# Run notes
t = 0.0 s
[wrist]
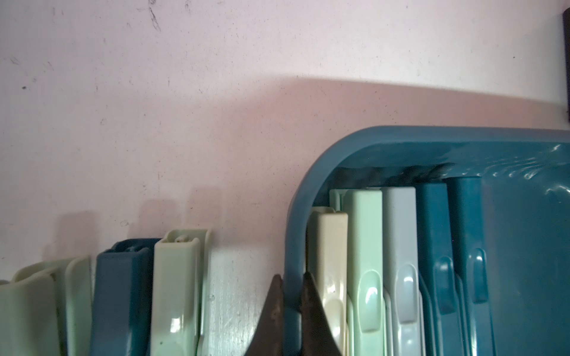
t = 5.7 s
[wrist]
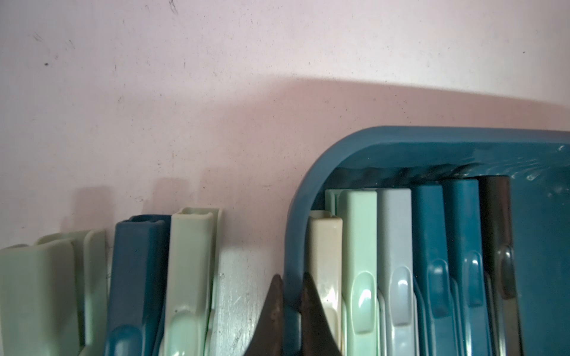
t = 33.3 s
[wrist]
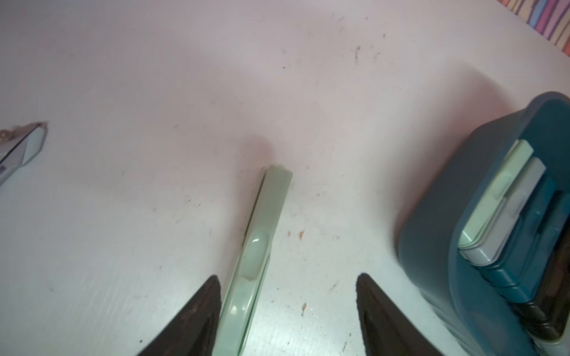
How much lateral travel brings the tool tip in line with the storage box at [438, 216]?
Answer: 136 millimetres to the right
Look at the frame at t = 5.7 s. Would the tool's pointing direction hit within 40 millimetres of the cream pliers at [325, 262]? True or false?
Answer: true
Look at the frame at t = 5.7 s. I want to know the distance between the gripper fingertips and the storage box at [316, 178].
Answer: approx. 52 millimetres
